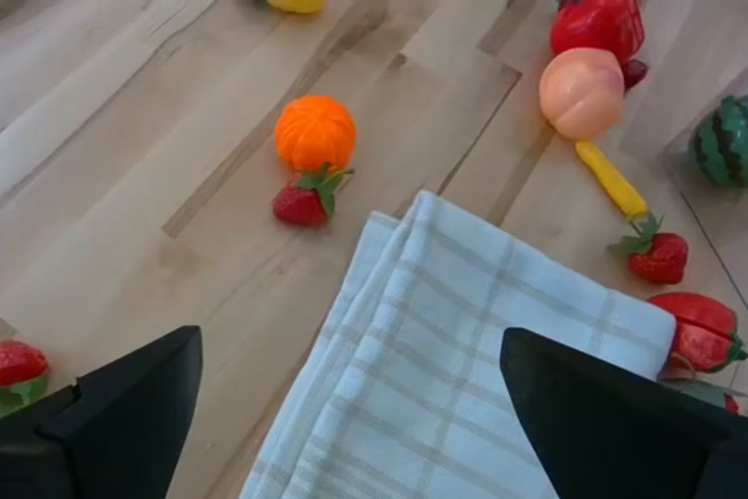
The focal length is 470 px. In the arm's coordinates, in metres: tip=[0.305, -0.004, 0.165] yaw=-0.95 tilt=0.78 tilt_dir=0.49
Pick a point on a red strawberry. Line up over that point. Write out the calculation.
Red strawberry: at (659, 250)
Going straight down, the gripper lands at: (297, 415)
Offset right in the image ≈ 0.223 m
Offset up in the image ≈ 0.099 m
Image right, in the arm's axes = (cos(yaw), sin(yaw)) = (cos(-0.95), sin(-0.95)) = (0.582, -0.813)
Image up, in the arm's axes = (-sin(yaw), cos(yaw)) = (0.813, 0.582)
Move = offset right · image right + offset up · image up = 0.223 · (0.582, -0.813) + 0.099 · (0.813, 0.582) = (0.210, -0.124) m
New position = tip + move = (0.305, -0.004) + (0.210, -0.124) = (0.515, -0.128) m
Distance to move = √(0.210² + (-0.124)²) = 0.244 m
Lined up before moving (within 0.02 m)? 0.244 ≥ 0.02, so no
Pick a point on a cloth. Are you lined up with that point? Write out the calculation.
Cloth: at (396, 443)
Going straight down, the gripper lands at: (297, 415)
Offset right in the image ≈ 0.050 m
Offset up in the image ≈ -0.012 m
Image right, in the arm's axes = (cos(yaw), sin(yaw)) = (cos(-0.95), sin(-0.95)) = (0.582, -0.813)
Image up, in the arm's axes = (-sin(yaw), cos(yaw)) = (0.813, 0.582)
Move = offset right · image right + offset up · image up = 0.050 · (0.582, -0.813) + (-0.012) · (0.813, 0.582) = (0.019, -0.048) m
New position = tip + move = (0.305, -0.004) + (0.019, -0.048) = (0.324, -0.052) m
Distance to move = √(0.019² + (-0.048)²) = 0.052 m
Lined up (within 0.02 m)? 0.052 ≥ 0.02, so no
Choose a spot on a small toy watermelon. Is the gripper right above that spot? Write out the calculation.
Small toy watermelon: at (729, 142)
Going straight down, the gripper lands at: (297, 415)
Offset right in the image ≈ 0.283 m
Offset up in the image ≈ 0.172 m
Image right, in the arm's axes = (cos(yaw), sin(yaw)) = (cos(-0.95), sin(-0.95)) = (0.582, -0.813)
Image up, in the arm's axes = (-sin(yaw), cos(yaw)) = (0.813, 0.582)
Move = offset right · image right + offset up · image up = 0.283 · (0.582, -0.813) + 0.172 · (0.813, 0.582) = (0.305, -0.130) m
New position = tip + move = (0.305, -0.004) + (0.305, -0.130) = (0.610, -0.134) m
Distance to move = √(0.305² + (-0.130)²) = 0.332 m
Lined up (within 0.02 m)? 0.332 ≥ 0.02, so no
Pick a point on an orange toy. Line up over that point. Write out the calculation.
Orange toy: at (315, 128)
Going straight down, the gripper lands at: (297, 415)
Offset right in the image ≈ 0.008 m
Offset up in the image ≈ 0.168 m
Image right, in the arm's axes = (cos(yaw), sin(yaw)) = (cos(-0.95), sin(-0.95)) = (0.582, -0.813)
Image up, in the arm's axes = (-sin(yaw), cos(yaw)) = (0.813, 0.582)
Move = offset right · image right + offset up · image up = 0.008 · (0.582, -0.813) + 0.168 · (0.813, 0.582) = (0.141, 0.091) m
New position = tip + move = (0.305, -0.004) + (0.141, 0.091) = (0.446, 0.087) m
Distance to move = √(0.141² + 0.091²) = 0.168 m
Lined up before moving (within 0.02 m)? 0.168 ≥ 0.02, so no
